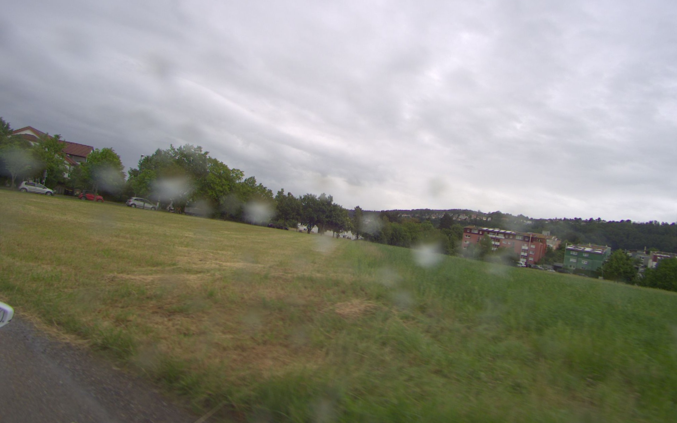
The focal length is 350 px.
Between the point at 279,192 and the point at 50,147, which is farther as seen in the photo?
the point at 279,192

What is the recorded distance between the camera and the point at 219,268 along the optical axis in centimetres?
782

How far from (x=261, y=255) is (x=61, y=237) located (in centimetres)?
554

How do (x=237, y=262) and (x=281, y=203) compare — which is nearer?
(x=237, y=262)

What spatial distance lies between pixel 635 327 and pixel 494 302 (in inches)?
85.6

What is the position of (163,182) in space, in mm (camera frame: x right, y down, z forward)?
(-26306, -5502, 51767)

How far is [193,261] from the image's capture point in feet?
27.9

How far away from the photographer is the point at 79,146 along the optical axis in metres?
68.0

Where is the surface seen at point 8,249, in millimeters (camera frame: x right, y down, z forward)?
(-6733, 561, 7078)

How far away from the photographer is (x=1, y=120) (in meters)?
51.1

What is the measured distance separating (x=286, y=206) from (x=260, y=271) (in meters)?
59.3

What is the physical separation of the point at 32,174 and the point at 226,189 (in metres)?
26.5

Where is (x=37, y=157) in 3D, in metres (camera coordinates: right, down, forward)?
(-41.67, -8.42, 47.98)

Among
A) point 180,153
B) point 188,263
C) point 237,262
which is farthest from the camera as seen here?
point 180,153

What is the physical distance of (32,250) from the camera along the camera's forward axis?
7.20 meters

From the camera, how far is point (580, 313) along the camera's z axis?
622 cm

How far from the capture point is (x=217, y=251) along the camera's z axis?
38.2 feet

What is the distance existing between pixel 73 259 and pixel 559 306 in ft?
30.8

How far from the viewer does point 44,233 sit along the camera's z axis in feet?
31.3

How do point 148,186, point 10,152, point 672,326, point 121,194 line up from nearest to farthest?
point 672,326 → point 10,152 → point 148,186 → point 121,194

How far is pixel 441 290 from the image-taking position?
6.93 metres

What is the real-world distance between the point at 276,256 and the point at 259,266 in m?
3.82

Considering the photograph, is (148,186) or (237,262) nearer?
(237,262)
